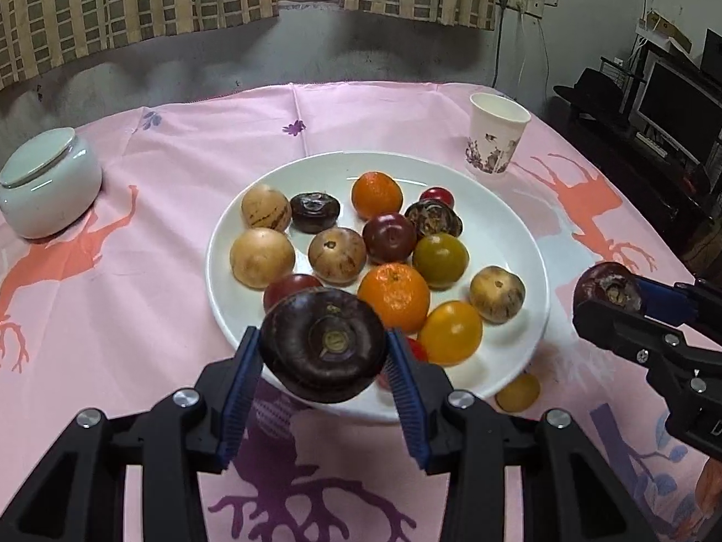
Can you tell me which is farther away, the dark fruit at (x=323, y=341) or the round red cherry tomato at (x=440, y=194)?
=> The round red cherry tomato.
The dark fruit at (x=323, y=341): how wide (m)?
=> Around 0.038 m.
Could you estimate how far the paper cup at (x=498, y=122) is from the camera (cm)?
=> Around 29.6 cm.
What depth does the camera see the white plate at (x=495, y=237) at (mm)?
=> Around 271 mm.
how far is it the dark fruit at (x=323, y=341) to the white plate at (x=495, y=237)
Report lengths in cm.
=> Around 22.8 cm.
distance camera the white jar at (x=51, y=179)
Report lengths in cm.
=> Around 25.7 cm.
